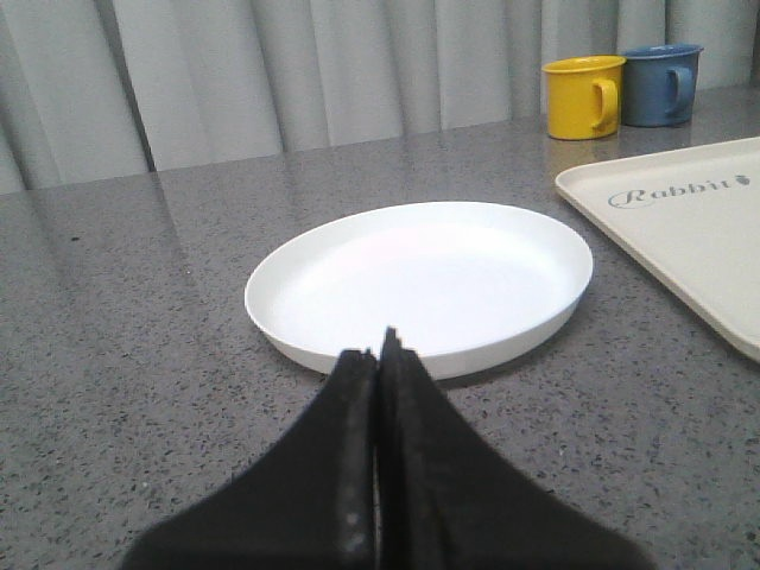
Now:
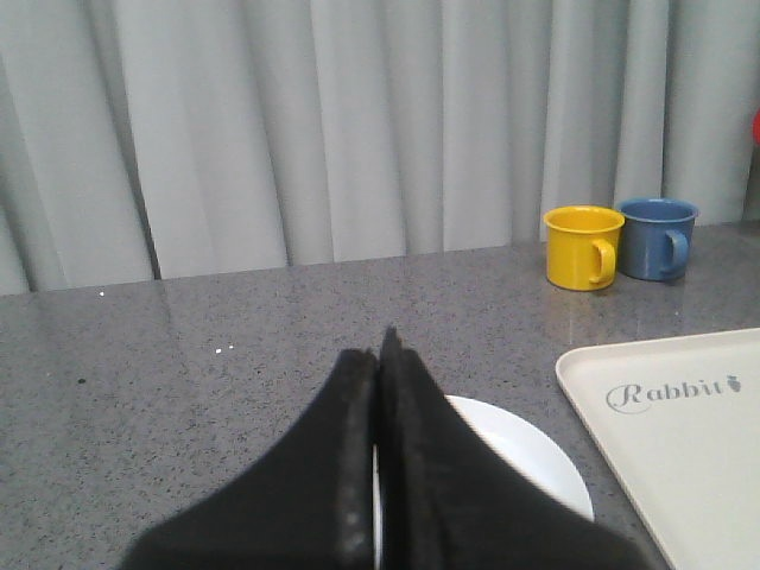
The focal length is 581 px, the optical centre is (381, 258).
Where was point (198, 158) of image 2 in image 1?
[184, 36]
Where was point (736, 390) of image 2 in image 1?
[745, 183]
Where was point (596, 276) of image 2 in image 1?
[598, 118]
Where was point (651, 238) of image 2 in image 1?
[654, 76]
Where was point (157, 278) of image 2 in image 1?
[152, 170]
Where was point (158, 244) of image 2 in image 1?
[150, 134]
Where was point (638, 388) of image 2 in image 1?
[641, 192]
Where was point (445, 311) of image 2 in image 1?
[444, 166]
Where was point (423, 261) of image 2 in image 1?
[421, 137]
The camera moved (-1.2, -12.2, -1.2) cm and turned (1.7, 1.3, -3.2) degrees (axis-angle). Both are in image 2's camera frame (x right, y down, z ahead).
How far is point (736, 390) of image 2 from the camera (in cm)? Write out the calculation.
Same point in image 1: (745, 183)
Lens distortion: small
With the camera's turn undone = (745, 183) rotated by (-1.7, -1.3, 3.2) degrees = (729, 221)
Disparity in y = 221 - 390 = -169 px
Pixels from centre = 221 - 258 = -37 px
Depth = (focal length × move down - pixels from centre × move ahead) / disparity = (581 × (-12.2) - (-37) × (-1.2)) / (-169) = (-7088.2 - 44.4) / (-169) = -7132.6 / (-169) = 42.2 cm
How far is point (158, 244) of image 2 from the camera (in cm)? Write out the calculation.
Same point in image 1: (150, 134)
Lens distortion: small
With the camera's turn undone = (150, 134) rotated by (-1.7, -1.3, 3.2) degrees = (143, 138)
Disparity in y = 138 - 244 = -106 px
Pixels from centre = 138 - 258 = -120 px
Depth = (focal length × move down - pixels from centre × move ahead) / disparity = (581 × (-12.2) - (-120) × (-1.2)) / (-106) = (-7088.2 - 144) / (-106) = -7232.2 / (-106) = 68.2 cm
